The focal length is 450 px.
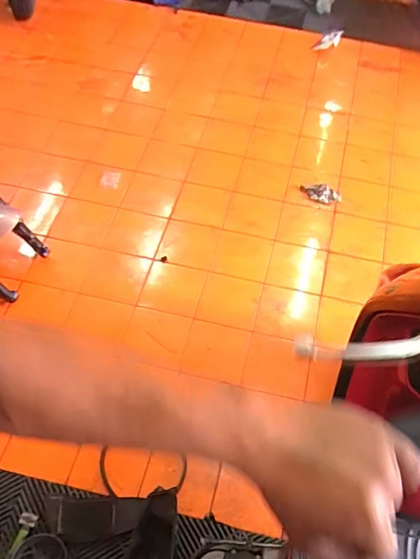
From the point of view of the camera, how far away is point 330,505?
239 millimetres

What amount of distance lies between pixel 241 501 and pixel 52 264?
1.06 metres

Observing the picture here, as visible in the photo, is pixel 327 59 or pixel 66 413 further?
pixel 327 59

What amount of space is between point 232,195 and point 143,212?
351 millimetres

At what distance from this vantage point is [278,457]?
0.26 metres

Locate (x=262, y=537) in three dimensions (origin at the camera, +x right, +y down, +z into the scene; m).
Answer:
(0.136, 0.673, 1.089)

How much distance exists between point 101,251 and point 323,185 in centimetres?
89.6

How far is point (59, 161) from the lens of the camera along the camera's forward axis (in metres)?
1.94

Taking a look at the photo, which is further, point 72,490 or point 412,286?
point 72,490

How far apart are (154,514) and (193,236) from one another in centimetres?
100.0

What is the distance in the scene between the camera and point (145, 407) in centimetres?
28.2

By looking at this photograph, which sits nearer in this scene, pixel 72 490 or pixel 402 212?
pixel 72 490

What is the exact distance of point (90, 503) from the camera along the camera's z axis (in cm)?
113.0

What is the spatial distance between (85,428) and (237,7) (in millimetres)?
2726

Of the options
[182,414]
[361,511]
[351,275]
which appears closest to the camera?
[361,511]

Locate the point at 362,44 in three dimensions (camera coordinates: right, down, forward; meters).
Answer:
(0.744, -1.121, 2.354)

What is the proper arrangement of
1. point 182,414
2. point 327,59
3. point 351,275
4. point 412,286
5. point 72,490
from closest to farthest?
point 182,414, point 412,286, point 72,490, point 351,275, point 327,59

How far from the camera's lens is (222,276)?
5.292ft

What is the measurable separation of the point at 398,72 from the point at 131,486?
7.476 feet

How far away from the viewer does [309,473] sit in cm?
24.7

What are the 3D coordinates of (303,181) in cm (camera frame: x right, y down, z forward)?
(39.6, -40.7, 197.8)

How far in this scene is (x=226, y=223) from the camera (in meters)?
1.78

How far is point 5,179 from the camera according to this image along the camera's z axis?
2063mm
